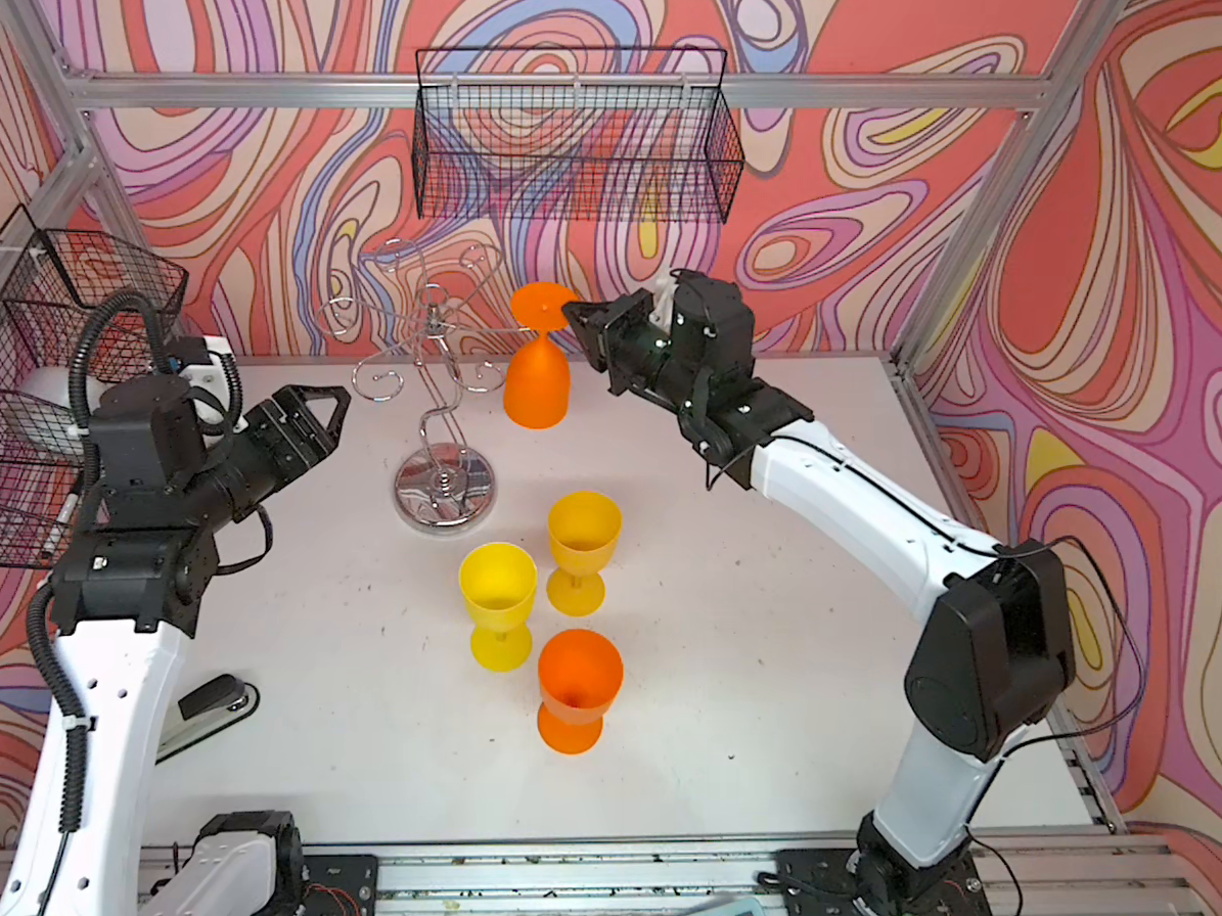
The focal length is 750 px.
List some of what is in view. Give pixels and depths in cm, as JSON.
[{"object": "chrome wine glass rack", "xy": [442, 488], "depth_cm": 105.0}]
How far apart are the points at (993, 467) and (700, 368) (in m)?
0.672
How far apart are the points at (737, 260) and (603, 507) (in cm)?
52.0
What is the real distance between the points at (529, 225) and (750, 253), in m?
0.342
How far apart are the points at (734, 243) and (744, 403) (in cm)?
56.8
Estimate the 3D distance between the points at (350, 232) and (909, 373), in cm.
96.2
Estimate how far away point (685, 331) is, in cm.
63.8
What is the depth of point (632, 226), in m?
1.110
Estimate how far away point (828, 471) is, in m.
0.573
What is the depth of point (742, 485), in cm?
64.1
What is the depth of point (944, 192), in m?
1.066
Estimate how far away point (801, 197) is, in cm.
107.1
